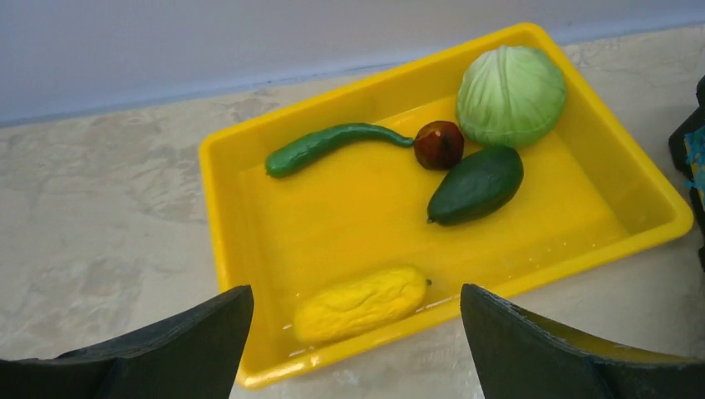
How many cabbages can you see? Just one
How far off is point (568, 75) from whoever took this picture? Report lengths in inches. 13.3 in
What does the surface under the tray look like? It is a pale beige-grey surface with a mottled, stone-like pattern.
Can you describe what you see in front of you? A yellow tray on a mottled pale surface holds a cabbage, a long green vegetable, a dark green oval item, a small round reddish-brown item and a yellow oblong item, with two dark gripper fingers at the bottom.
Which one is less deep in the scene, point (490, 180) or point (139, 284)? Point (490, 180)
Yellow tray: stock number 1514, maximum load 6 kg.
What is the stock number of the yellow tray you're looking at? 1514
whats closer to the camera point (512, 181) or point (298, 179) Point (512, 181)
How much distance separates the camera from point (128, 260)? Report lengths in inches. 15.6 in
